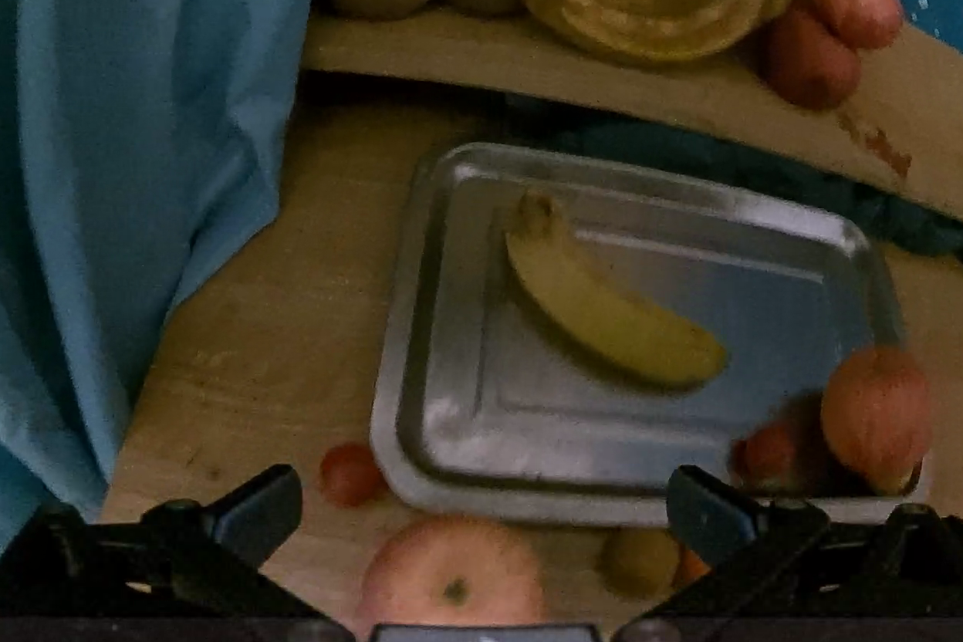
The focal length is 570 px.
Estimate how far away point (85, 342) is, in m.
0.187
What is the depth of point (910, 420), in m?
0.202
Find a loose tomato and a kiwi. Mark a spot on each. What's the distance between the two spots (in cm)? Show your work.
Loose tomato: at (349, 474), depth ≈ 21.0 cm
Kiwi: at (638, 562), depth ≈ 20.3 cm
Offset across the image ≈ 11.6 cm
Depth offset = 21.0 − 20.3 = 0.7 cm
Total distance = √(offset across the image² + depth offset²) = √(11.6² + 0.7²) = 11.6 cm
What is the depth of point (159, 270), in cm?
24.1
